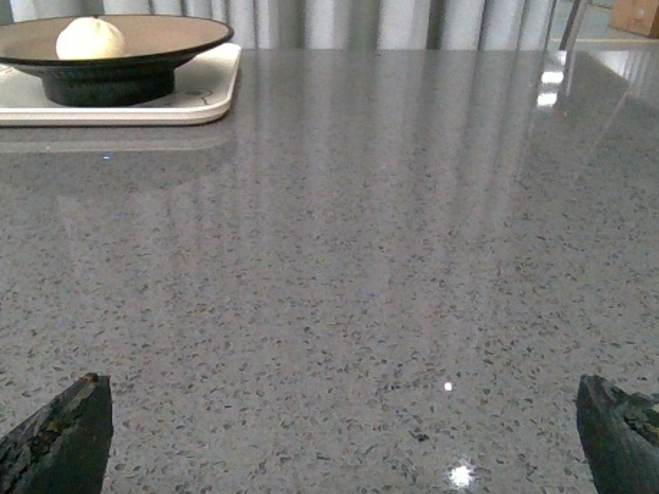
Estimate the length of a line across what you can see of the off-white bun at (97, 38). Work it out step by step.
True size ≈ 5.1 cm
Opposite edges: (58, 38), (123, 38)
Size in pixels = 123 - 58 = 65 px
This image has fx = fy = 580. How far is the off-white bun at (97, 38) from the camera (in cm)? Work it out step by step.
Distance from the camera = focal length · true size / size in pixels = 580 · 5.1 / 65 = 45.5 cm
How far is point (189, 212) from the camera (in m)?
0.32
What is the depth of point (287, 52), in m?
0.68
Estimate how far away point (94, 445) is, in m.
0.09
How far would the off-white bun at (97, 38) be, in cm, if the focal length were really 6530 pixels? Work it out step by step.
Distance from the camera = focal length · true size / size in pixels = 6530 · 5.1 / 65 = 512.4 cm
